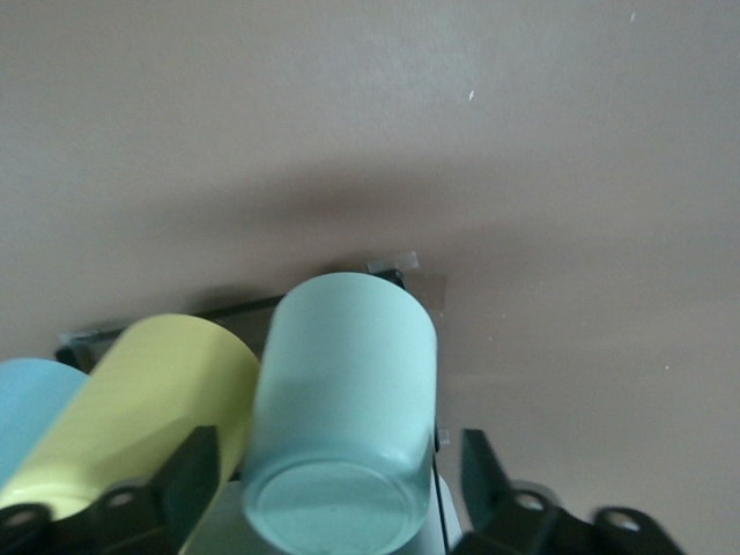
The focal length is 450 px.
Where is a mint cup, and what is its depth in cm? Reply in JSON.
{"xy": [340, 394], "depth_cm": 14.2}
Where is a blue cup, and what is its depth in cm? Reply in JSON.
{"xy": [35, 404], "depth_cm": 18.5}
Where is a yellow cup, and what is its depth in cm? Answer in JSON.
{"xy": [149, 394], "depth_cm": 16.0}
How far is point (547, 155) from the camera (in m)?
0.254
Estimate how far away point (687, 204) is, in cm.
26.2
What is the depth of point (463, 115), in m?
0.248
